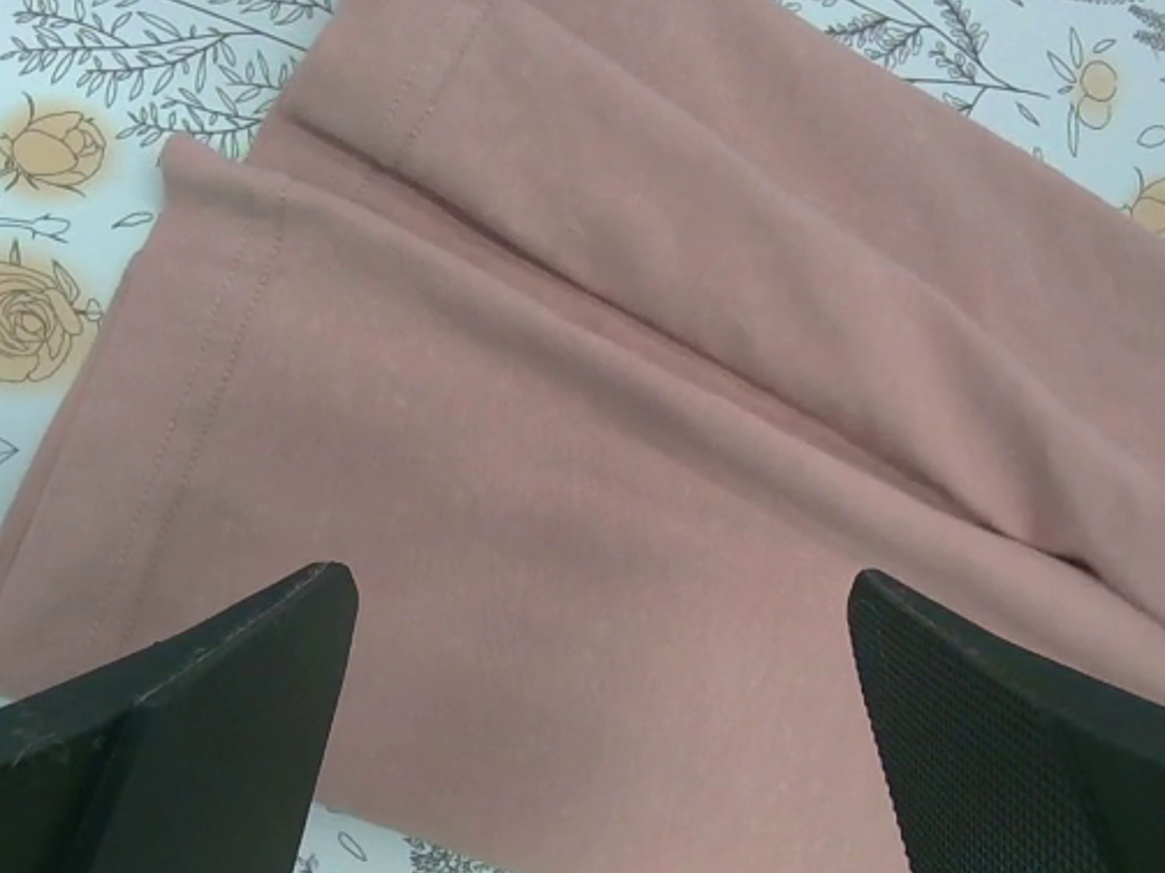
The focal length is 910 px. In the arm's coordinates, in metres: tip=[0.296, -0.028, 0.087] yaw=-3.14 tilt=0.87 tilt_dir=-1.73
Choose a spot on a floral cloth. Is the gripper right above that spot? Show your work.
Floral cloth: pixel (19, 174)
Spot straight below the gripper: (543, 549)
Gap right in the picture: about -0.116 m
Gap up in the picture: about 0.083 m
Picture right, in the arm's axes = (cos(yaw), sin(yaw)) = (cos(-3.14), sin(-3.14)) = (-1.000, -0.002)
Picture up, in the arm's axes = (-sin(yaw), cos(yaw)) = (0.002, -1.000)
Move = gap right * picture right + gap up * picture up = -0.116 * (-1.000, -0.002) + 0.083 * (0.002, -1.000) = (0.116, -0.083) m
New position = tip + move = (0.296, -0.028) + (0.116, -0.083) = (0.412, -0.111) m
Length of the move = sqrt(0.116^2 + (-0.083)^2) = 0.143 m
Lined up (within 0.02 m)? 0.143 >= 0.02, so no
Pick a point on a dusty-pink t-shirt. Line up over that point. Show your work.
Dusty-pink t-shirt: pixel (691, 499)
Spot straight below the gripper: (543, 549)
Gap right in the picture: about 0.037 m
Gap up in the picture: about 0.012 m
Picture right, in the arm's axes = (cos(yaw), sin(yaw)) = (cos(-3.14), sin(-3.14)) = (-1.000, -0.002)
Picture up, in the arm's axes = (-sin(yaw), cos(yaw)) = (0.002, -1.000)
Move = gap right * picture right + gap up * picture up = 0.037 * (-1.000, -0.002) + 0.012 * (0.002, -1.000) = (-0.037, -0.012) m
New position = tip + move = (0.296, -0.028) + (-0.037, -0.012) = (0.259, -0.040) m
Length of the move = sqrt((-0.037)^2 + (-0.012)^2) = 0.039 m
Lined up to begin with (within 0.02 m)? 0.039 >= 0.02, so no
